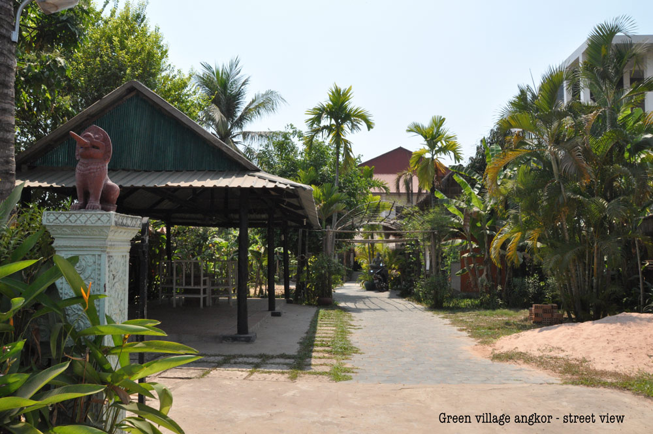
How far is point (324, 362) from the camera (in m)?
7.059
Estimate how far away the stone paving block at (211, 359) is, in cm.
712.9
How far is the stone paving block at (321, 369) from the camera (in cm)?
664.5
